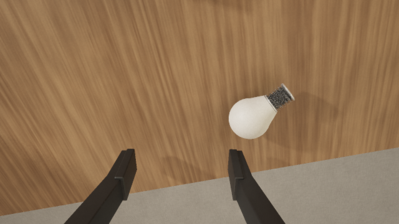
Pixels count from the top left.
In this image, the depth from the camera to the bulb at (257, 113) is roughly 15.4 centimetres.
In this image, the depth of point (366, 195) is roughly 109.5 centimetres.
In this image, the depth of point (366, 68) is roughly 16.8 centimetres.
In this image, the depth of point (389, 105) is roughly 18.2 centimetres.
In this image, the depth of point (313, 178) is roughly 103.7 centimetres.
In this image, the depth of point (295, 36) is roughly 15.6 centimetres.
